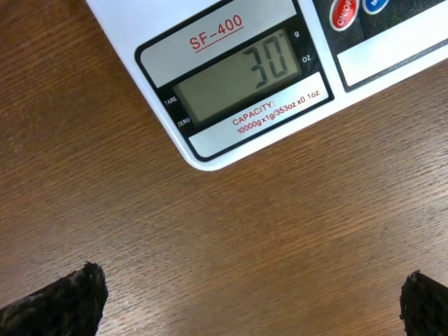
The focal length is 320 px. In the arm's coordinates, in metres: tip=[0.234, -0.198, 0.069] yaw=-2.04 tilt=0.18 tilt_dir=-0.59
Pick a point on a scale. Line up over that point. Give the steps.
Scale: pixel (246, 67)
Spot straight below the gripper: (256, 197)
Error right in the image ≈ -0.005 m
Error up in the image ≈ 0.066 m
Image right, in the arm's axes = (cos(yaw), sin(yaw)) = (cos(-2.04), sin(-2.04)) = (-0.452, -0.892)
Image up, in the arm's axes = (-sin(yaw), cos(yaw)) = (0.892, -0.452)
Move = error right * image right + error up * image up = -0.005 * (-0.452, -0.892) + 0.066 * (0.892, -0.452) = (0.061, -0.025) m
New position = tip + move = (0.234, -0.198) + (0.061, -0.025) = (0.295, -0.223) m
Length of the move = sqrt(0.061^2 + (-0.025)^2) = 0.066 m
Lined up to begin with (within 0.02 m)? 0.066 >= 0.02, so no
